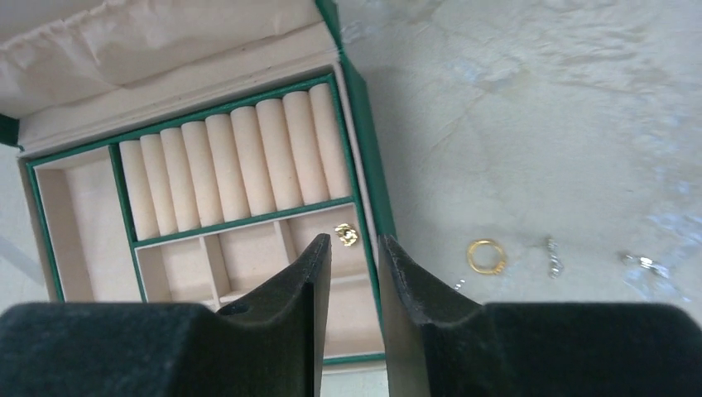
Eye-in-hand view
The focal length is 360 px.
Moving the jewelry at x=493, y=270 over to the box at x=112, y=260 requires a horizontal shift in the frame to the left.
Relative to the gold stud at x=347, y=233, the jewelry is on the right in the image.
